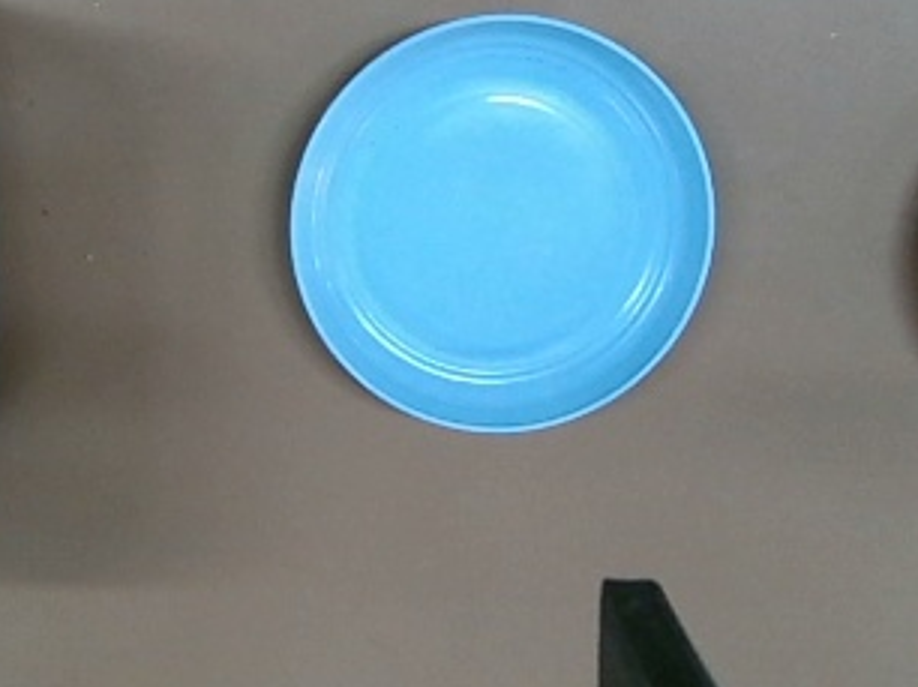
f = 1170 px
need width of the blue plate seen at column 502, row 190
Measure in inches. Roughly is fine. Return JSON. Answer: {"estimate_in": 8}
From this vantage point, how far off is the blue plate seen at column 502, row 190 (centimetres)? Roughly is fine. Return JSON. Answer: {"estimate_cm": 56}
